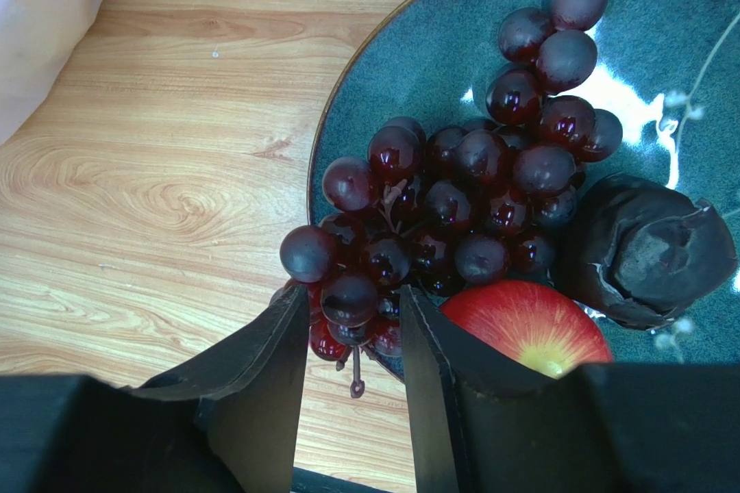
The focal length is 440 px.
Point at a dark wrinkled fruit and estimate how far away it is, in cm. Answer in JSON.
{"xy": [647, 255], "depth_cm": 15.1}
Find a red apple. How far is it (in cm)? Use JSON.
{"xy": [516, 313], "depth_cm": 15.5}
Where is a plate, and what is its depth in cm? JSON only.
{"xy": [693, 77], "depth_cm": 17.4}
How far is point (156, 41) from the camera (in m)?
0.243
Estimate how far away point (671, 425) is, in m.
0.031
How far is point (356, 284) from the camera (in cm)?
14.4
